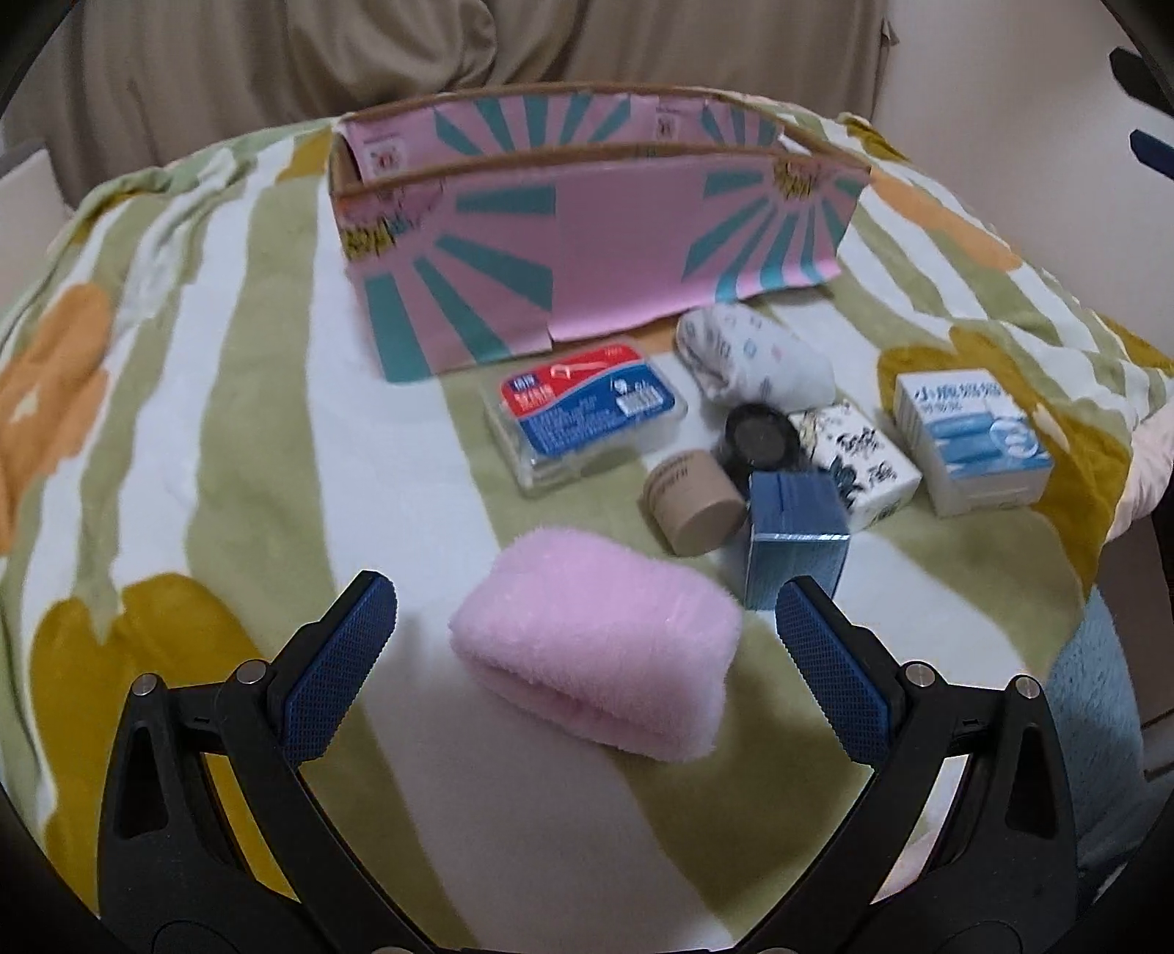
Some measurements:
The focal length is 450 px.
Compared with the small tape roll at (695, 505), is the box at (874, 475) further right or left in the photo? right
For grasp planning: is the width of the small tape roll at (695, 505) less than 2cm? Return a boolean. False
